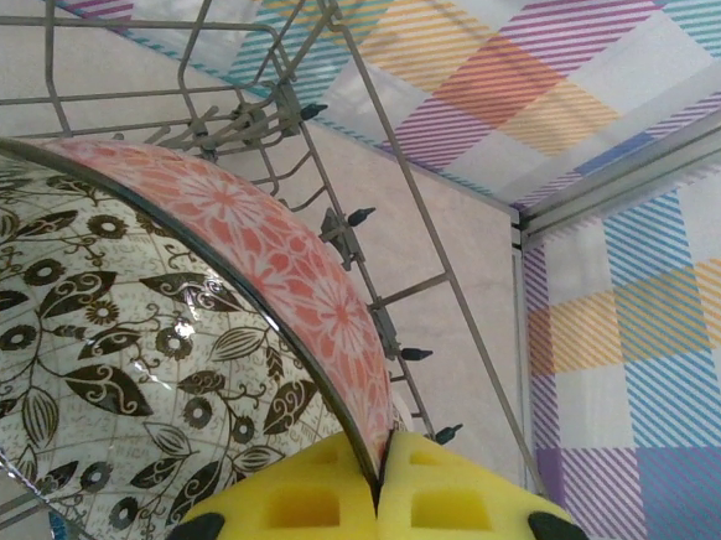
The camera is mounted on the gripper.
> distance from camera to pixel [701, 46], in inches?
about 16.0 inches
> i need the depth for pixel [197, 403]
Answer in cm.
about 14.8 centimeters
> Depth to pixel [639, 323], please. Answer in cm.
about 51.8 centimeters
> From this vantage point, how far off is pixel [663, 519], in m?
about 0.449 meters
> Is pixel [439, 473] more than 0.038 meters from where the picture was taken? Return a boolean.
true
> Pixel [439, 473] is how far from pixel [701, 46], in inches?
about 19.2 inches
